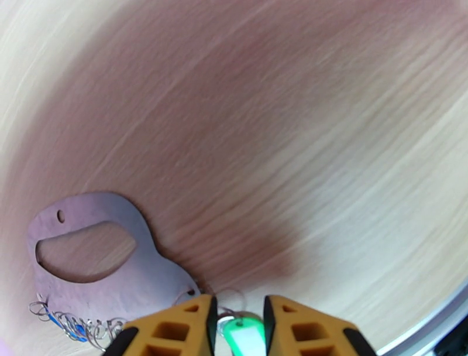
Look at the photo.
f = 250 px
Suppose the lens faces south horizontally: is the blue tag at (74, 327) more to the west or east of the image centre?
east
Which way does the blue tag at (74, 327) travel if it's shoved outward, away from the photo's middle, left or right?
left
